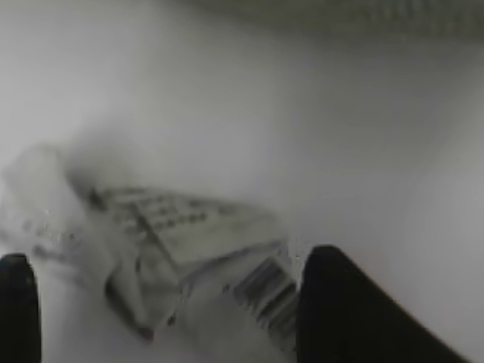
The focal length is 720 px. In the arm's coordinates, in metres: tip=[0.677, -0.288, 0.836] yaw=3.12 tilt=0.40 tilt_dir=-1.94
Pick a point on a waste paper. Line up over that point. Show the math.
Waste paper: pixel (149, 246)
Spot straight below the gripper: (150, 275)
Offset right in the image ~ 0.000 m
Offset up in the image ~ 0.006 m
Image right, in the arm's axes = (cos(yaw), sin(yaw)) = (cos(3.12), sin(3.12)) = (-1.000, 0.022)
Image up, in the arm's axes = (-sin(yaw), cos(yaw)) = (-0.022, -1.000)
Move = offset right * image right + offset up * image up = 0.000 * (-1.000, 0.022) + 0.006 * (-0.022, -1.000) = (0.000, -0.006) m
New position = tip + move = (0.677, -0.288) + (0.000, -0.006) = (0.677, -0.294) m
Distance to move = sqrt(0.000**2 + (-0.006)**2) = 0.006 m
Lined up before the move (within 0.02 m)? 0.006 < 0.02, so yes
